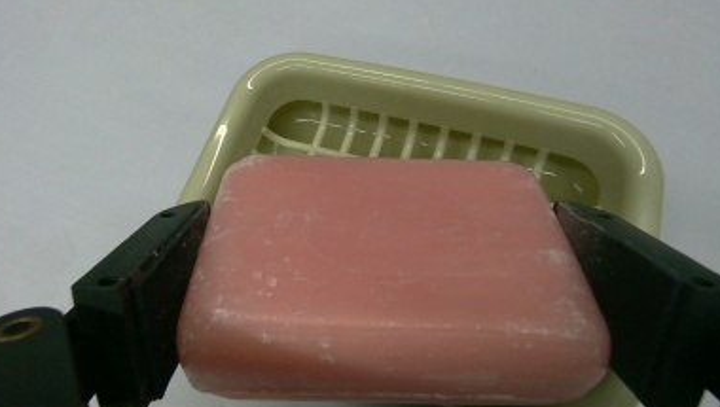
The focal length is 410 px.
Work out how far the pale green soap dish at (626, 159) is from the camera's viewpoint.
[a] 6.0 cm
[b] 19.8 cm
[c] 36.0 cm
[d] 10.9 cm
[d]
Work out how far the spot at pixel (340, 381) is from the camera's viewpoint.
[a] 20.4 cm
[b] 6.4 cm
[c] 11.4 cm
[b]
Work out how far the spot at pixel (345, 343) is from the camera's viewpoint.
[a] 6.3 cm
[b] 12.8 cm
[a]
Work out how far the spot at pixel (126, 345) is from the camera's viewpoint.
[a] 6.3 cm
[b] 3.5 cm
[a]
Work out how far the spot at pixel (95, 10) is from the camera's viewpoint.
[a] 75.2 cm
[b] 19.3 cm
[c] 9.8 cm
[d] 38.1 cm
[b]
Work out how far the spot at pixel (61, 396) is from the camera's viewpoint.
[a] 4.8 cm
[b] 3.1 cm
[a]
